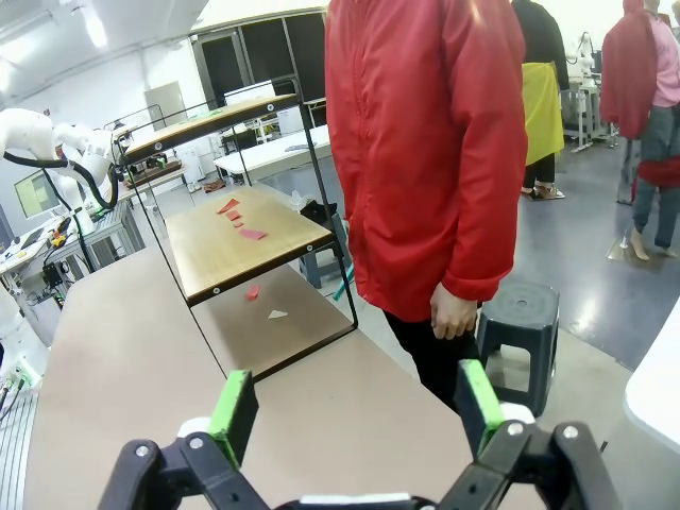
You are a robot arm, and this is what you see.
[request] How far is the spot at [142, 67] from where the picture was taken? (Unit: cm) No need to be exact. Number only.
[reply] 488
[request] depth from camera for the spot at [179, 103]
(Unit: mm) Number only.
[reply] 5443
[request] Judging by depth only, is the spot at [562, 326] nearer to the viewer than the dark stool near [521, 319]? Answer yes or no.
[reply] No.
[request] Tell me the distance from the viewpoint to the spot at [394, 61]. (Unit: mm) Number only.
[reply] 506
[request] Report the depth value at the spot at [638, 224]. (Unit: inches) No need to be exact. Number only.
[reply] 63
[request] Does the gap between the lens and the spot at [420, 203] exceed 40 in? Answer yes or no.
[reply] No.
